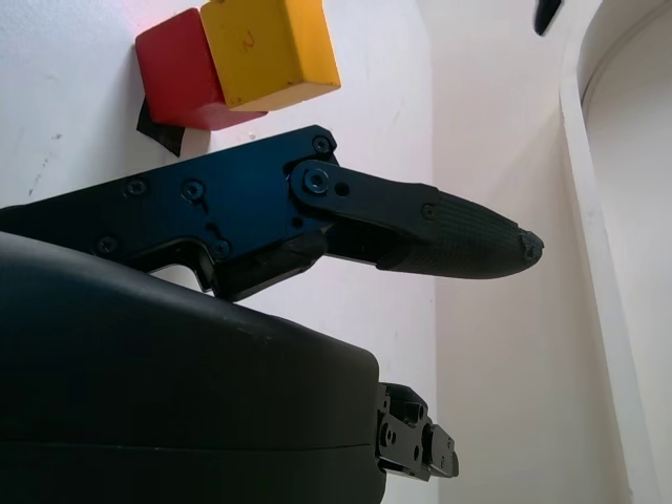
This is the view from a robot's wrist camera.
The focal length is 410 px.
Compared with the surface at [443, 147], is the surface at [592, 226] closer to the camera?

Yes.

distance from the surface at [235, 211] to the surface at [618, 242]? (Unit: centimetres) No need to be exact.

85

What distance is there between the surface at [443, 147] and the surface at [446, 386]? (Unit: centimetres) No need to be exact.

49

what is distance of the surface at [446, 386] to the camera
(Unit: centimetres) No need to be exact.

69

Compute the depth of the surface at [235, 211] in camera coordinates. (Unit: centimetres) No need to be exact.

8

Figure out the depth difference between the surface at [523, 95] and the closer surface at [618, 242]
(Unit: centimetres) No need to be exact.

13

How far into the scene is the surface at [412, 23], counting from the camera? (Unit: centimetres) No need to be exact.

79

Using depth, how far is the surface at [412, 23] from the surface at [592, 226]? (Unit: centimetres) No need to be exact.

50

